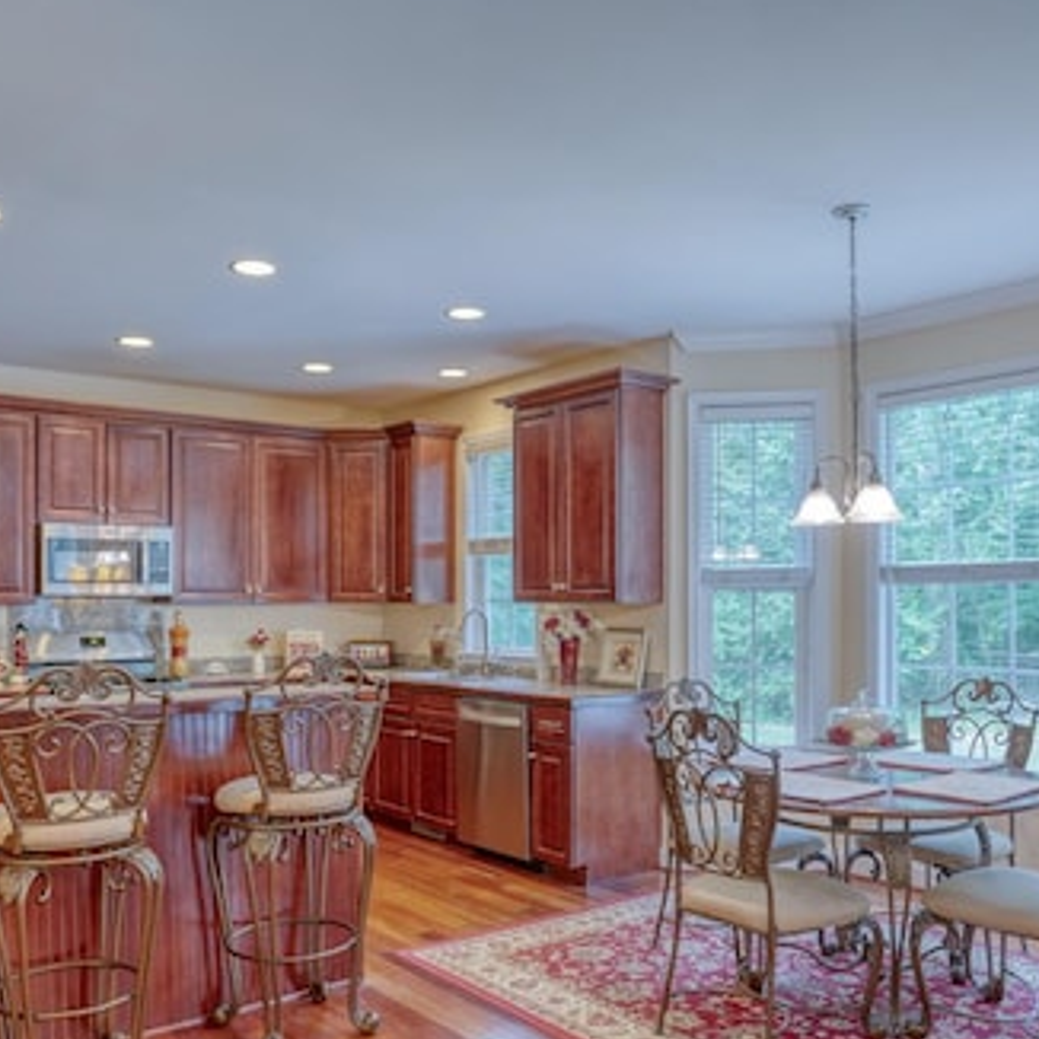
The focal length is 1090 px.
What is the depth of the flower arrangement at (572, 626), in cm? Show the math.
Edge pixels: (540, 628), (605, 624)
Actual span ≈ 36.0 cm
Span in pixels = √((605 - 540)² + (628 - 624)²) = 65 px
Distance from the camera = focal length · actual span / span in pixels = 1090 · 36.0 / 65 = 603.7 cm
